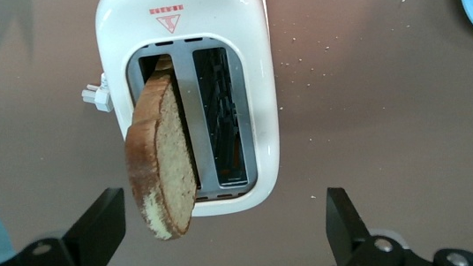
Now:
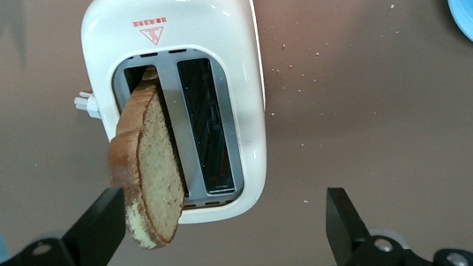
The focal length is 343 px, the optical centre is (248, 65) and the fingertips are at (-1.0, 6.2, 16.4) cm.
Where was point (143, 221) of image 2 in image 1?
[160, 211]
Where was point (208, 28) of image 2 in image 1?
[225, 16]
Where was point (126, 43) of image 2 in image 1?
[142, 31]
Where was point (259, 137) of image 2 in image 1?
[273, 129]
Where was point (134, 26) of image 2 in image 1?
[150, 14]
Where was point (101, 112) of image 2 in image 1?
[113, 103]
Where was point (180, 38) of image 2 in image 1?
[197, 26]
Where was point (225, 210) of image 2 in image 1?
[237, 203]
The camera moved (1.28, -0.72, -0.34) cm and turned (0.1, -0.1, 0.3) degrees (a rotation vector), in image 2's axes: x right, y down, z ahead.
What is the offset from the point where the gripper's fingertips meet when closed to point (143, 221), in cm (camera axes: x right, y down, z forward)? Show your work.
Same point in image 1: (160, 211)
Lens distortion: small
Corrected for the turn = (160, 211) rotated by (-0.1, 0.1, -0.3) degrees = (161, 212)
Disparity in x = 161 - 143 = 18 px
Pixels from centre = 161 - 248 = -87 px
Depth = (focal length * move right - pixels from centre * move ahead) / disparity = (343 * 1.28 - (-87) * (-0.34)) / 18 = (439.04 - 29.58) / 18 = 409.46 / 18 = 22.7 cm
Right of the camera = (x - centre x) * depth / focal length = (143 - 248) * 22.7 / 343 = -6.9 cm
Down from the camera = (y - centre y) * depth / focal length = (221 - 65) * 22.7 / 343 = 10.3 cm
From the fingertips = (right, down, depth) - fingertips = (-6.9, 10.3, 22.7) - (-1.0, 6.2, 16.4) = (-5.9, 4.1, 6.3) cm
If I closed now, would that point be between the fingertips? no
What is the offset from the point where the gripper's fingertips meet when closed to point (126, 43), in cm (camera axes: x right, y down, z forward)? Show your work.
Same point in image 1: (142, 31)
Lens distortion: small, but the shift is too small to rely on once the turn is undone
Depth: about 24.6 cm
Right of the camera = (x - centre x) * depth / focal length = (126 - 248) * 24.6 / 343 = -8.7 cm
Down from the camera = (y - centre y) * depth / focal length = (43 - 65) * 24.6 / 343 = -1.6 cm
From the fingertips = (right, down, depth) - fingertips = (-8.7, -1.6, 24.6) - (-1.0, 6.2, 16.4) = (-7.7, -7.8, 8.2) cm
If I closed now, would that point be between the fingertips? no
